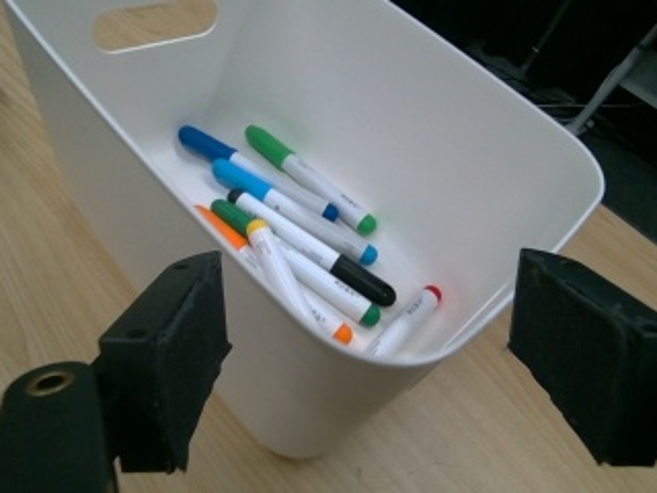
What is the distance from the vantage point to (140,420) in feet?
0.217

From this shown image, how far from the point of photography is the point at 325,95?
0.321 meters

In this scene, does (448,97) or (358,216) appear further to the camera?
(358,216)

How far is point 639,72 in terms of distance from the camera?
1632 mm

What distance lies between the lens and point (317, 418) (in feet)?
0.542

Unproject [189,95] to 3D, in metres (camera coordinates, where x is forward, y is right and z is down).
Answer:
(0.325, -0.101, -0.110)

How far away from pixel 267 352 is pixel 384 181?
199 mm

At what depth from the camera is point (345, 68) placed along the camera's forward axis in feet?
0.982

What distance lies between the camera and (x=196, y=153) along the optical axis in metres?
0.339

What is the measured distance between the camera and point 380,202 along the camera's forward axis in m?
0.331

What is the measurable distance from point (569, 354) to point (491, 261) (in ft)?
0.681

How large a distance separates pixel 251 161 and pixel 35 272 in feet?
0.553

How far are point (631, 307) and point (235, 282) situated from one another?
0.335 ft

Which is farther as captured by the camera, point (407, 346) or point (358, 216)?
point (358, 216)

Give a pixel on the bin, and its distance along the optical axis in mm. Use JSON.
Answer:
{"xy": [473, 132], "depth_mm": 255}

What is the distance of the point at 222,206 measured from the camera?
295 mm

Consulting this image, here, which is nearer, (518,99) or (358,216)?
(518,99)

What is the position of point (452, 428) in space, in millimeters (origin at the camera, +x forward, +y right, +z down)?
(267, 75, 110)
